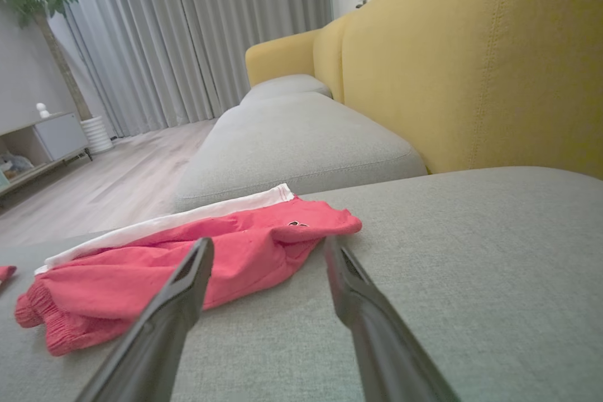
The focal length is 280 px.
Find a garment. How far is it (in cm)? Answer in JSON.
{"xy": [99, 281], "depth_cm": 21.8}
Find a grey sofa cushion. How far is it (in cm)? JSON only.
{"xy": [295, 140], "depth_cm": 65.9}
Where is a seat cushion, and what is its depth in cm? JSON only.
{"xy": [484, 246], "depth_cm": 23.1}
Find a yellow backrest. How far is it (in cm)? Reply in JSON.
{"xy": [484, 76], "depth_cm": 41.5}
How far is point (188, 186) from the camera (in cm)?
60.9
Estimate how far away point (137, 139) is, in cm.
327.9
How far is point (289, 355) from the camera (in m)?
0.18
